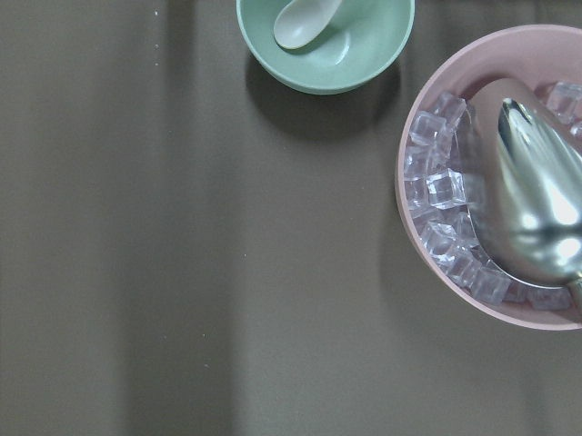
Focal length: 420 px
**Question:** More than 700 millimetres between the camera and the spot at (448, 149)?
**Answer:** nope

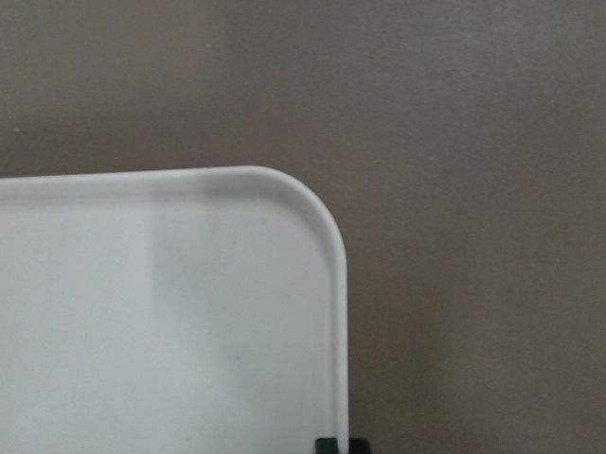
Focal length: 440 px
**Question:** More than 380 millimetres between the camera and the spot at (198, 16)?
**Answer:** nope

